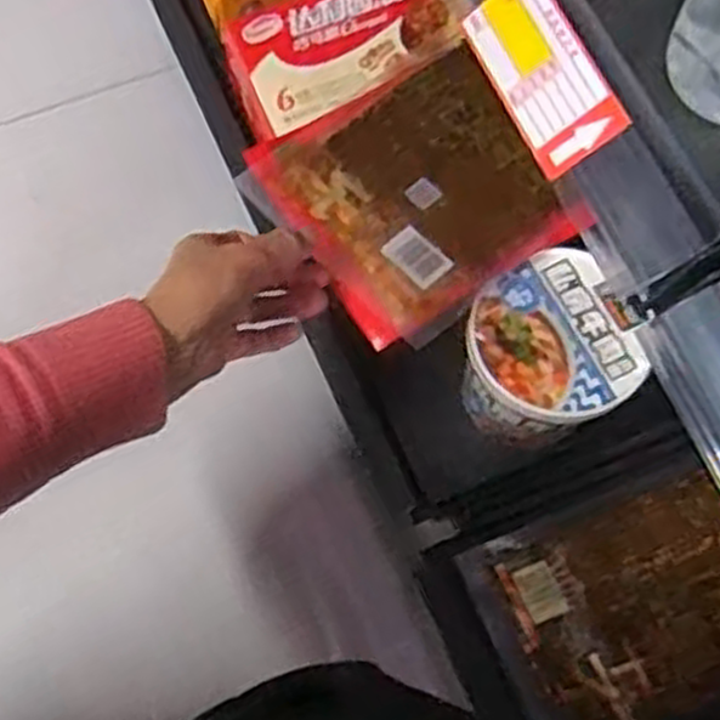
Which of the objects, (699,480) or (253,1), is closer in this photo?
(699,480)

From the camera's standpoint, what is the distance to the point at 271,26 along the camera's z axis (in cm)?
72.8

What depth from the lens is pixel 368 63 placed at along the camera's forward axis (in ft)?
2.376

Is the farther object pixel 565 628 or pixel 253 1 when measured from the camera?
pixel 253 1

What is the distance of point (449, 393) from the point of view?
69.5 centimetres

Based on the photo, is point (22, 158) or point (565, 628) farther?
point (22, 158)

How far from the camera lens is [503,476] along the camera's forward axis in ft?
2.207

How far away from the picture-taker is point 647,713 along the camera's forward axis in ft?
1.997

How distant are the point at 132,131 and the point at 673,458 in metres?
0.579

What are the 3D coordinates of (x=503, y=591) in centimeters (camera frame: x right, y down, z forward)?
(9.7, 16.2, 63.4)

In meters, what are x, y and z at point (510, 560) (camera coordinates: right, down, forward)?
(0.103, 0.142, 0.643)

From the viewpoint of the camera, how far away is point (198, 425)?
2.314ft

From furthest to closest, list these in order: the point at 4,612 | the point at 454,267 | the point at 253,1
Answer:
the point at 253,1 > the point at 4,612 > the point at 454,267

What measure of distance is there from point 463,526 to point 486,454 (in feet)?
0.185

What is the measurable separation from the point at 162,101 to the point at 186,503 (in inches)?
16.21

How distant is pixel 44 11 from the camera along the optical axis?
0.892 meters

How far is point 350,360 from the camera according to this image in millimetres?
700

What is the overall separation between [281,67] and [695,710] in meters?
0.540

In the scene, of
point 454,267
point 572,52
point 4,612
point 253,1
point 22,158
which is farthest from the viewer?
point 22,158

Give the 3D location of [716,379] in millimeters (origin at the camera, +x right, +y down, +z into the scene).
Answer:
(236, 18, 653)

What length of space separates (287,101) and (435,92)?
0.125 m

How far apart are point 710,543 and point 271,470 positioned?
1.024 ft

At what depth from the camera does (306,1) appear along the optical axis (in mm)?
744
